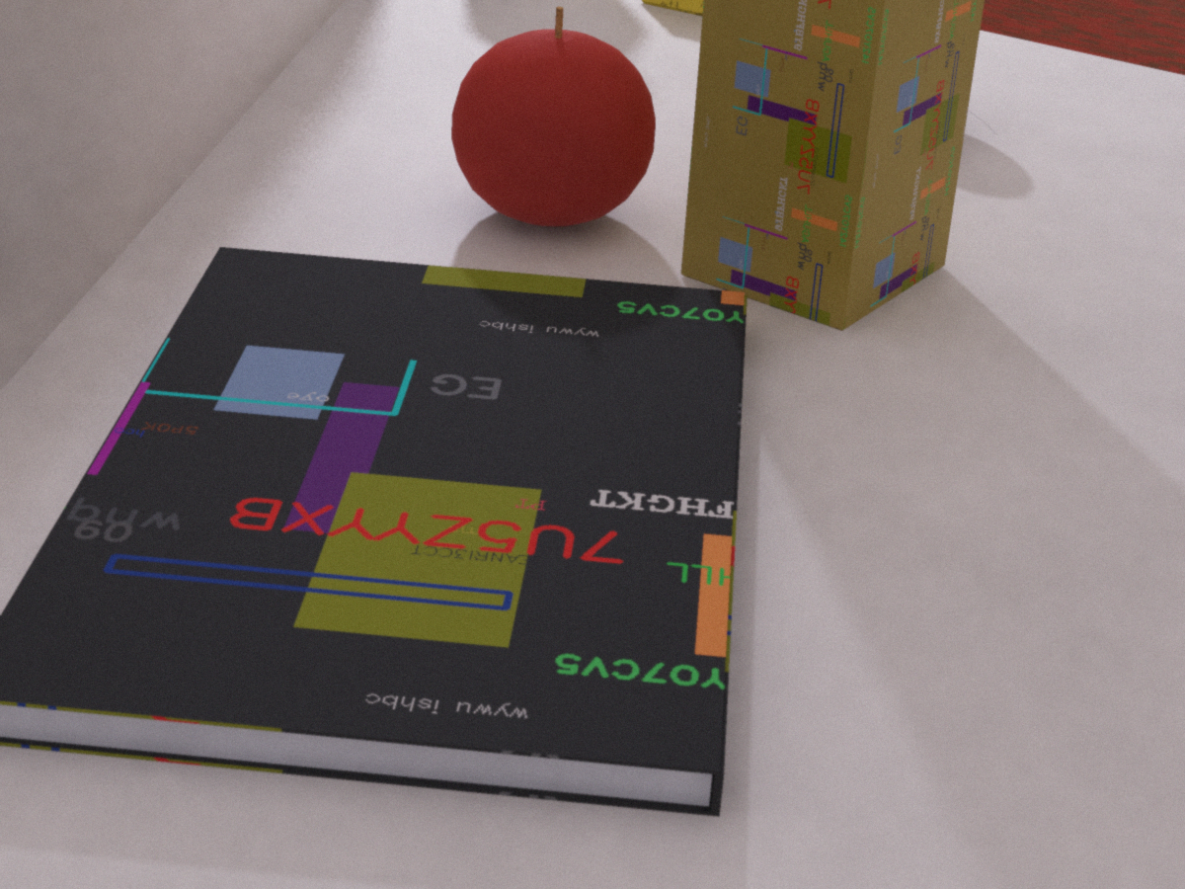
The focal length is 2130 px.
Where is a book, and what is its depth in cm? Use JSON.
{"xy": [405, 538], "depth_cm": 52.9}
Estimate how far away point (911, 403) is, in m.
0.64
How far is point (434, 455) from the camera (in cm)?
56.6
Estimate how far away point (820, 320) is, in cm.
67.9
